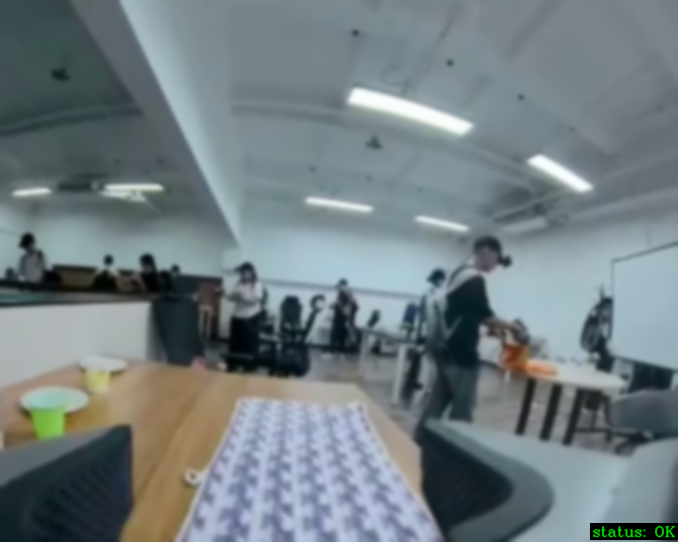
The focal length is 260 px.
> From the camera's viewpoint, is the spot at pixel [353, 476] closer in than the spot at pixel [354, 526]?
no
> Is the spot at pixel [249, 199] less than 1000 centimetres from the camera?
yes
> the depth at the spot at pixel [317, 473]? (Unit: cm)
about 37.4 centimetres
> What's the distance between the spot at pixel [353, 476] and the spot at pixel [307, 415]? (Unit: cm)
about 25.1 centimetres
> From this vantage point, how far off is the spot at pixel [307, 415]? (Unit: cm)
about 60.5 centimetres
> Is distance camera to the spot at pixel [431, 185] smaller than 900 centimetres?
yes
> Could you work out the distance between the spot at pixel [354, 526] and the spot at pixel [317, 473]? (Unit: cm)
about 13.0 centimetres
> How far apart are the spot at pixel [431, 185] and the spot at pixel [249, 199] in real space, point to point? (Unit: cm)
about 360.9 centimetres
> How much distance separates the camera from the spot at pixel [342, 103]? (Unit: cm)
about 318.4 centimetres
